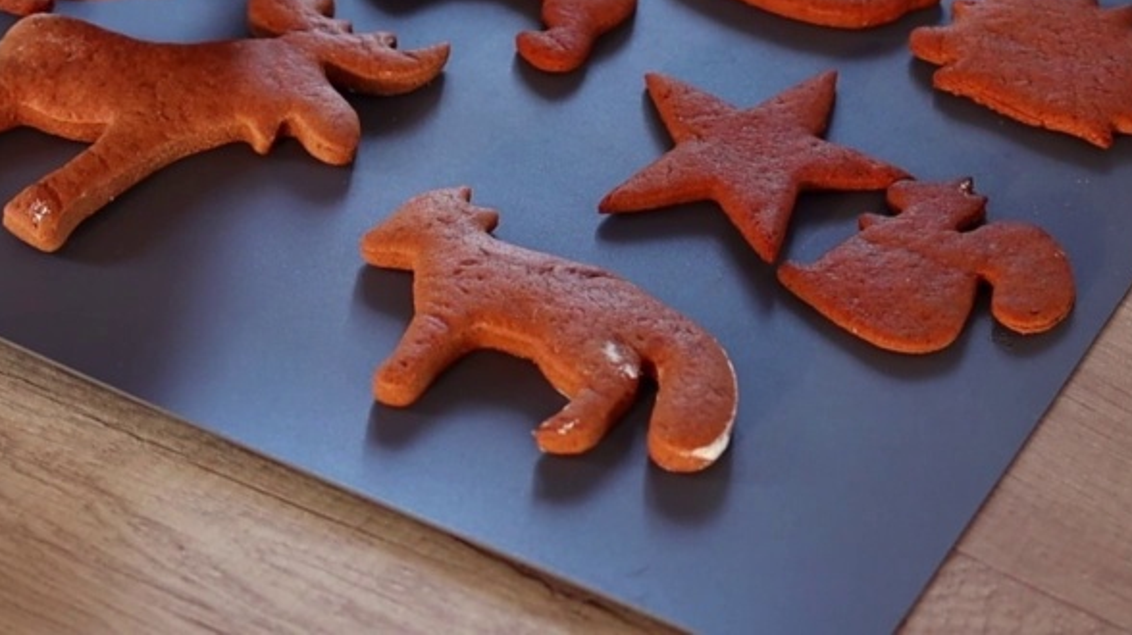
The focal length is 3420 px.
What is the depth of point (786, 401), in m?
0.827
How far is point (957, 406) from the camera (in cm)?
82.8
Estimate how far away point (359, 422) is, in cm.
82.1
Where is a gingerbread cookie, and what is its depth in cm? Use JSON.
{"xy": [149, 101], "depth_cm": 88.4}
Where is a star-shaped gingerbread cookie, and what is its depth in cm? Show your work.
Pixel: (747, 158)
Edge pixels: (603, 195), (901, 170)
Apparent size = sqrt((901 - 603)^2 + (195 - 170)^2) = 299 px
True size: about 7.7 cm
Distance = focal length * true size / apparent size = 3420 * 7.7 / 299 = 88.1 cm
